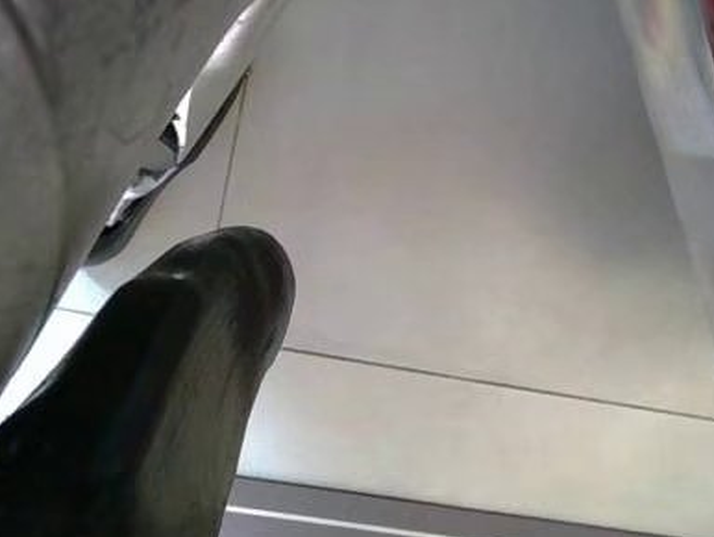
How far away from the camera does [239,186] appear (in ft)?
1.927

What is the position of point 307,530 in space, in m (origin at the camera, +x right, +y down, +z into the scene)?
(-0.043, 0.230, 0.683)

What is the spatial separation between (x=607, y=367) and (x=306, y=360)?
26.6 cm

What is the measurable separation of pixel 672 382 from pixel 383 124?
35.7cm

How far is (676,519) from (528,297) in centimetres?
25.8

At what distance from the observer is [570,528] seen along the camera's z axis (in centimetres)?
68.6

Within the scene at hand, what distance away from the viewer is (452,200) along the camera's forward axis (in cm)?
59.6

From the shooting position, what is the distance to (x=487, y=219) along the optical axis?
0.601 m

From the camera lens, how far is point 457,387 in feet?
2.105

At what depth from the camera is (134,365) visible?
0.227 feet

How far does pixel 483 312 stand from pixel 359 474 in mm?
183

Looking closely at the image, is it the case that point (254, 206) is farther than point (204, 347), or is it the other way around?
point (254, 206)

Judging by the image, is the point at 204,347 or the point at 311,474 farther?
the point at 311,474

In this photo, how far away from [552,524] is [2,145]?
69.2cm

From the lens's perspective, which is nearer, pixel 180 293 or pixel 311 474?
pixel 180 293

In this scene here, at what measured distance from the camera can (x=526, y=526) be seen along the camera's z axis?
26.91 inches

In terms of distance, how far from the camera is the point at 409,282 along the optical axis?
24.60 inches

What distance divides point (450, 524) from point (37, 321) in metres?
0.660

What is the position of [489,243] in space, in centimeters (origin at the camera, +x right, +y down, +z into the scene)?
(10.9, -2.1, 60.9)

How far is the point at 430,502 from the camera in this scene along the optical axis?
68.7cm

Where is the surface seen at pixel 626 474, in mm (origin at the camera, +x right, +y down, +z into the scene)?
(240, 183, 676)
